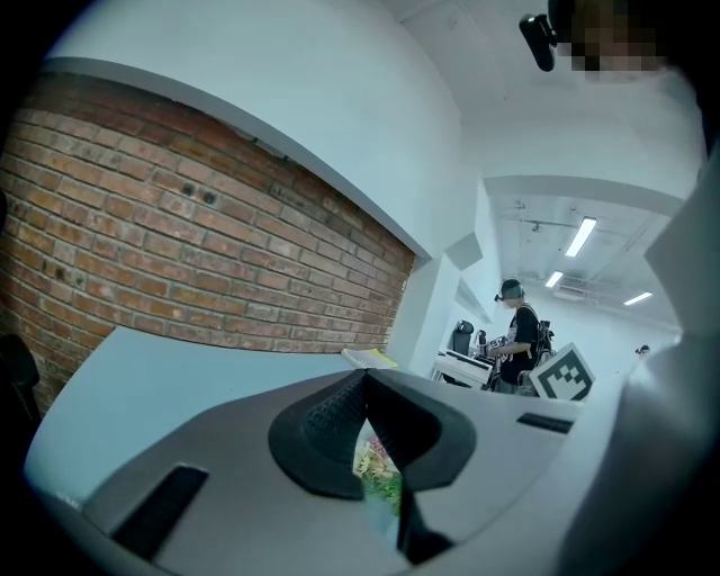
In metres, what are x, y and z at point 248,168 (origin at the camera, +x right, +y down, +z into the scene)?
(-0.360, -0.370, 0.414)

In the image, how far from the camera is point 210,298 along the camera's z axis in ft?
1.37

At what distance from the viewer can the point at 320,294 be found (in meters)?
0.68

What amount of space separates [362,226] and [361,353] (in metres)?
0.64

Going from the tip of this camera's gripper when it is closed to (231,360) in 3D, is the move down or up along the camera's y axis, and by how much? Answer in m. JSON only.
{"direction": "down", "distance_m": 0.176}

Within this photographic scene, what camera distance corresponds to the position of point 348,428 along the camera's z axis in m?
0.08

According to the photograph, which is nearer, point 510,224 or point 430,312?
point 430,312

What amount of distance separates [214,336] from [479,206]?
1.49 metres

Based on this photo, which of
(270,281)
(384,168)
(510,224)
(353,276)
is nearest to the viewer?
(270,281)

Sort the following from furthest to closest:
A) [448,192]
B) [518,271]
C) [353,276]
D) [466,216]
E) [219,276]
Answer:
[518,271] > [448,192] > [466,216] > [353,276] > [219,276]

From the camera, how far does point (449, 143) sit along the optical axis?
968mm

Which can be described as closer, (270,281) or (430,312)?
(270,281)

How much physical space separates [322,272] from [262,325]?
0.987ft

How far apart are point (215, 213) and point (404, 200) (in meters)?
0.73

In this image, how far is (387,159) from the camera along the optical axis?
1.996 feet

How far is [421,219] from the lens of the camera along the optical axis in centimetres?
84.0

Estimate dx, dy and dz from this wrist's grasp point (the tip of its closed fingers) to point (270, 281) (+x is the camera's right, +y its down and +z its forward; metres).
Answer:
(-0.322, -0.065, 0.431)

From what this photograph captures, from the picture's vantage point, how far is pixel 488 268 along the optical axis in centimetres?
231.5

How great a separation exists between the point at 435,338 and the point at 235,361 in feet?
3.73

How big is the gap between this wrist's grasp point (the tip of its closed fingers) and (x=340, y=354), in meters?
0.75

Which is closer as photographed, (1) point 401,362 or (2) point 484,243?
(1) point 401,362

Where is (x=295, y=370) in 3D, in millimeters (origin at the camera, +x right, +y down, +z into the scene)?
(-227, 291, 520)

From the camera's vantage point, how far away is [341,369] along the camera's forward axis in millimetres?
648

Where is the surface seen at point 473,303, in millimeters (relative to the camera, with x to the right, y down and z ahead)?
(1628, 265, 2235)

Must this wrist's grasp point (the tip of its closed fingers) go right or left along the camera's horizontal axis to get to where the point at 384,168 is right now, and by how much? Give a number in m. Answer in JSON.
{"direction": "right", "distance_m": 0.081}

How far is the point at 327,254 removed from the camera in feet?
2.21

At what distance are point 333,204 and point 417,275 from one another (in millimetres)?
678
